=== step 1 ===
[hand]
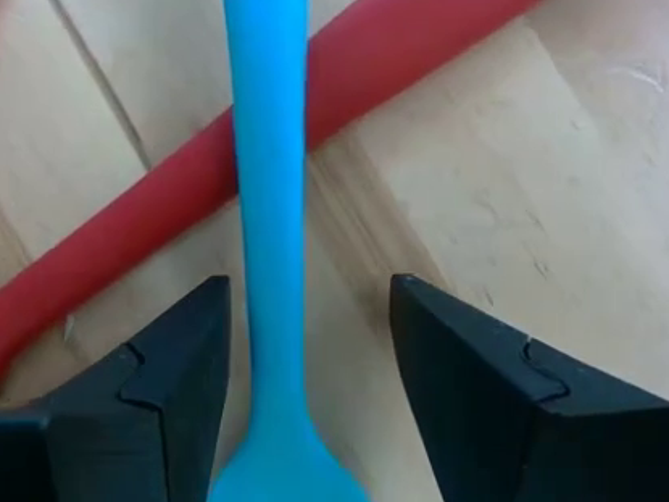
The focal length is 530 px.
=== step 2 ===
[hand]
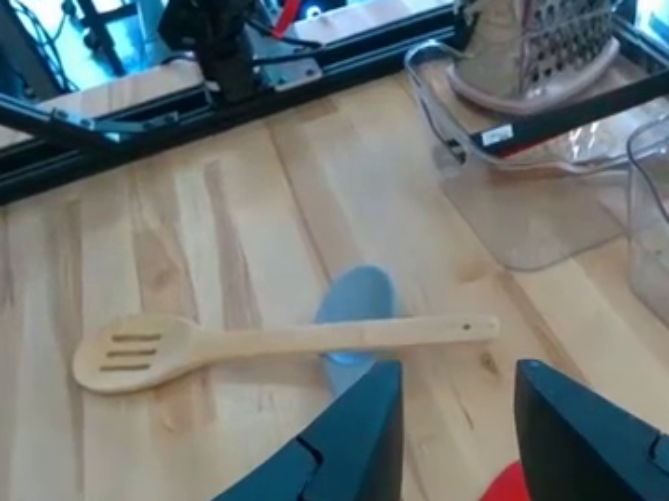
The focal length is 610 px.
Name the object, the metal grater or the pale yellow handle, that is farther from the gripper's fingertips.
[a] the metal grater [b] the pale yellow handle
a

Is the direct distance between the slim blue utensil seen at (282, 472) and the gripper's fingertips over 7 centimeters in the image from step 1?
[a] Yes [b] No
b

